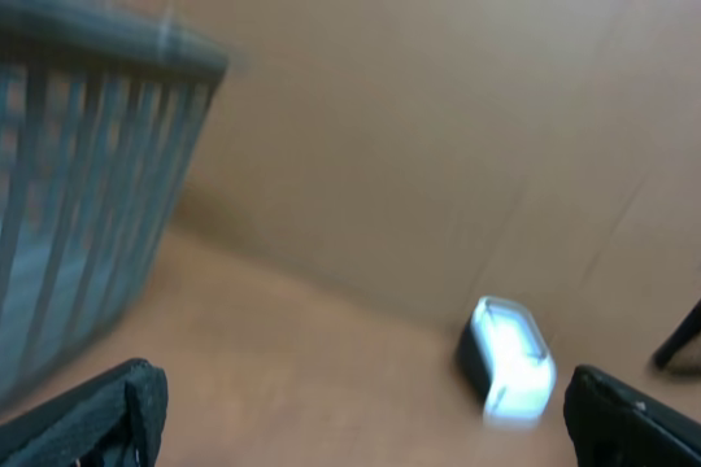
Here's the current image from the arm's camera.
The approach-axis offset between the TCP and the grey slatted basket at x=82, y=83 is 5.7 in.
In the wrist camera view, aligning the jaws with the grey slatted basket takes a move of 5.4 in to the left and 1.9 in up.
